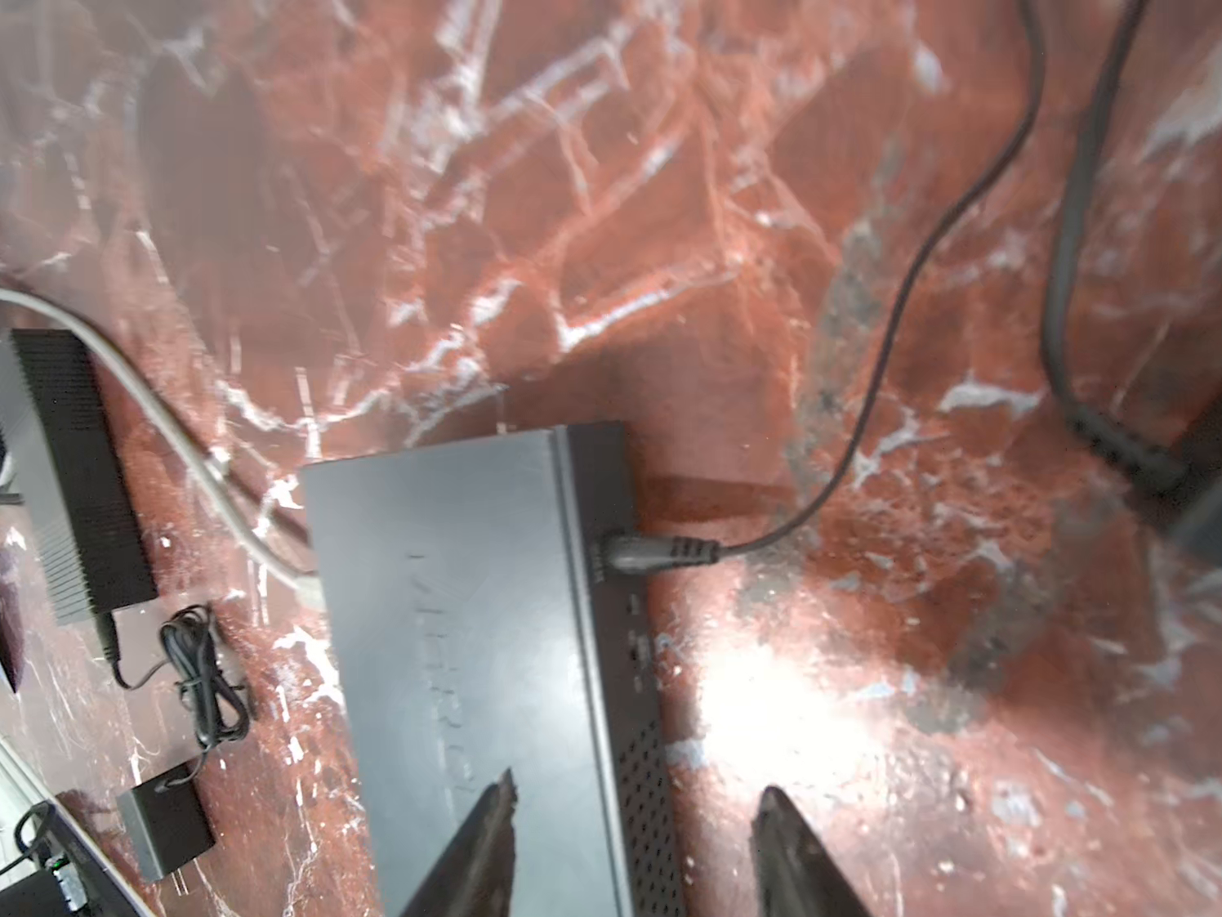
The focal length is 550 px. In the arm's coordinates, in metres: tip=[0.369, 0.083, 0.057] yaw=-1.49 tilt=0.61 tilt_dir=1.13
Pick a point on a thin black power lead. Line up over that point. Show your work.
Thin black power lead: at (638, 556)
Where the gripper would land: (723, 683)
Gap right in the picture ≈ -0.013 m
Gap up in the picture ≈ 0.032 m
Picture right, in the arm's axes = (cos(yaw), sin(yaw)) = (cos(-1.49), sin(-1.49)) = (0.081, -0.997)
Picture up, in the arm's axes = (-sin(yaw), cos(yaw)) = (0.997, 0.081)
Move = gap right × picture right + gap up × picture up = -0.013 × (0.081, -0.997) + 0.032 × (0.997, 0.081) = (0.031, 0.016) m
New position = tip + move = (0.369, 0.083) + (0.031, 0.016) = (0.400, 0.099) m
Distance to move = √(0.031² + 0.016²) = 0.035 m
Lined up already (within 0.02 m)? 0.035 ≥ 0.02, so no
